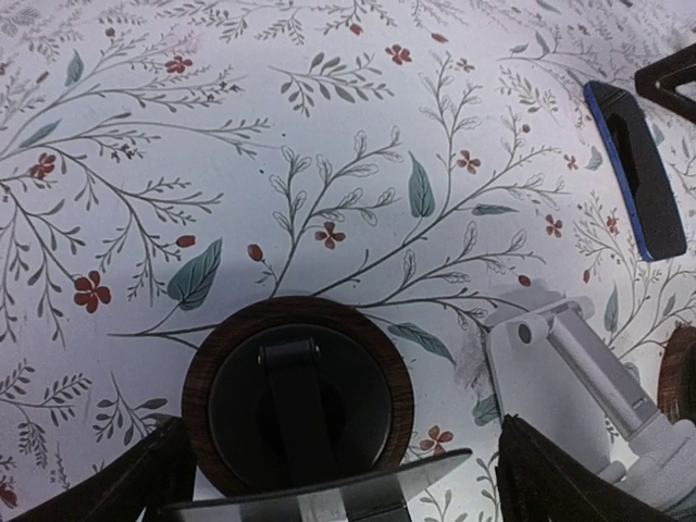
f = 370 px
Does point (60, 200) fall at a range of less than 32 cm from the camera? (yes/no) -> Yes
Does point (596, 296) fall at a range of less than 10 cm from the camera? (yes/no) -> No
Does point (548, 474) fall at a range of less than 10 cm from the camera? (yes/no) -> Yes
Does point (226, 24) fall at a range of less than 40 cm from the camera? (yes/no) -> Yes
